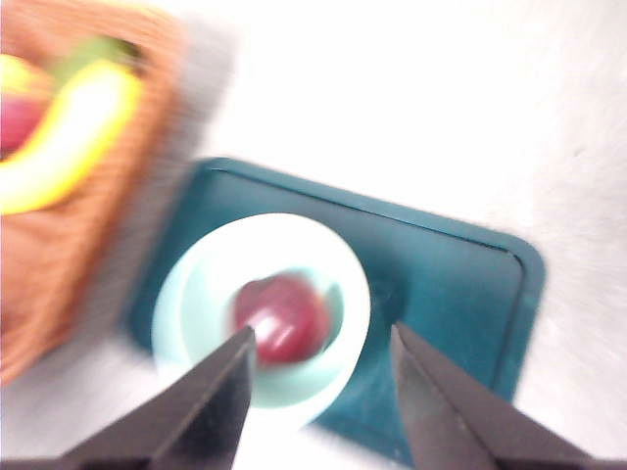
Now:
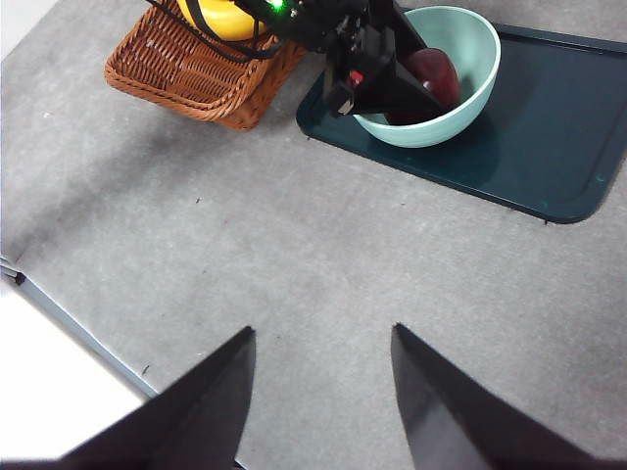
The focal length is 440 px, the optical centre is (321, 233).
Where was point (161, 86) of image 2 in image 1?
out of view
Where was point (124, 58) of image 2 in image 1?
out of view
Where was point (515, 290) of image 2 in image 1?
out of view
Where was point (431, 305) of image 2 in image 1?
out of view
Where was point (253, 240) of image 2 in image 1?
out of view
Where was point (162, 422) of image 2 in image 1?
on the gripper
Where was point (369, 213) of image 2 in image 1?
out of view
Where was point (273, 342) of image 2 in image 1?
out of view
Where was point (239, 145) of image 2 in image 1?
[52, 370]
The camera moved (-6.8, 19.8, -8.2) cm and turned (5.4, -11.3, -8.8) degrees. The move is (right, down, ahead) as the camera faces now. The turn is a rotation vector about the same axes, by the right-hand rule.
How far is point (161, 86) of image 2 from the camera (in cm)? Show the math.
Match in image 1: out of view, so can't triangulate
Estimated depth ≈ 49.6 cm
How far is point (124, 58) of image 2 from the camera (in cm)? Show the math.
Match in image 1: out of view, so can't triangulate
Estimated depth ≈ 46.7 cm
